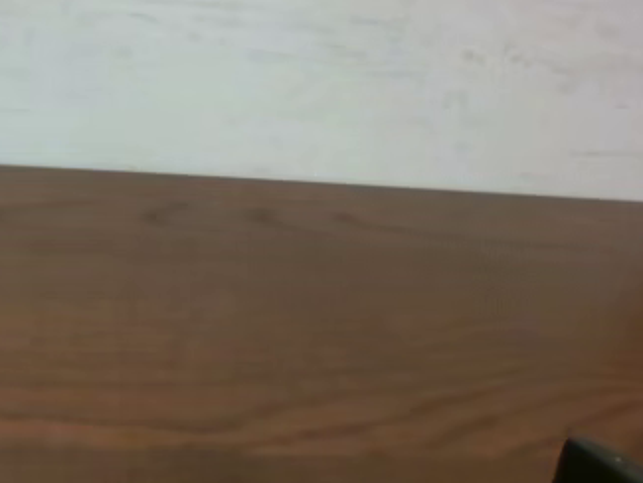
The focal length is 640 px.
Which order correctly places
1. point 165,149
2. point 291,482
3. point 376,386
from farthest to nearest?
1. point 165,149
2. point 376,386
3. point 291,482

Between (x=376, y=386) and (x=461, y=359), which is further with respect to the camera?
(x=461, y=359)

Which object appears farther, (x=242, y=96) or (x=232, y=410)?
(x=242, y=96)

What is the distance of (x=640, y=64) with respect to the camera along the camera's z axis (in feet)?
2.15

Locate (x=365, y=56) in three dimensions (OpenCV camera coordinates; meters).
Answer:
(0.036, -0.164, 0.595)

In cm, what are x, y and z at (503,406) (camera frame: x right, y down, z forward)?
(10.2, 9.5, 38.4)

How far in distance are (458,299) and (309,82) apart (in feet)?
0.80

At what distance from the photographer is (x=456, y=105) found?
63.6cm

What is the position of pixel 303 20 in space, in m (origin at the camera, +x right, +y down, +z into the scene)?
(-0.017, -0.190, 0.569)

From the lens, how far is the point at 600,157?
0.69 m

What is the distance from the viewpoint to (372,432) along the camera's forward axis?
0.34 meters

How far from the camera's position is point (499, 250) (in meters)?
0.57

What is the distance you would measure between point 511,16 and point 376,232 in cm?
22.8

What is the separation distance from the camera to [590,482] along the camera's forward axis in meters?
0.09

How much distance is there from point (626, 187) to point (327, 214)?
1.097 feet

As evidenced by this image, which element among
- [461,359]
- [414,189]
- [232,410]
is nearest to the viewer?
[232,410]

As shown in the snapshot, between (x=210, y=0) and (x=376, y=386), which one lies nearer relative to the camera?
(x=376, y=386)

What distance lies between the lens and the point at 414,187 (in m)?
0.67

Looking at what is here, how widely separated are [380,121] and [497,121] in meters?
0.11

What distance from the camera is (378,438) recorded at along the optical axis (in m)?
0.34

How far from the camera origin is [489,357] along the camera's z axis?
1.394 ft

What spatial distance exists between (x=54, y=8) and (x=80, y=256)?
8.72 inches

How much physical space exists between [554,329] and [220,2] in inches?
14.45
